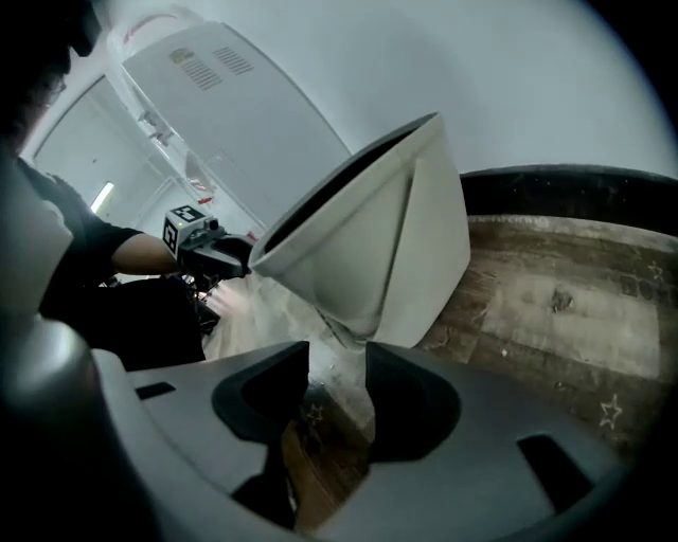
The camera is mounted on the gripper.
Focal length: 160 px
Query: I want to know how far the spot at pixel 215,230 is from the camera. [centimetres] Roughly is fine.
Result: 25 cm
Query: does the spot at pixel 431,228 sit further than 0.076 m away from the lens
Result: Yes
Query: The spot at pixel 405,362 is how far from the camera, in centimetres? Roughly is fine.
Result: 6 cm
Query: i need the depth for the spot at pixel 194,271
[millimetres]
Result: 222 mm
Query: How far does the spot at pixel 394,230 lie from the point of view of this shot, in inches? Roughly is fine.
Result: 4 in
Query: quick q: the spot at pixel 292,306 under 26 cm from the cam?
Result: No
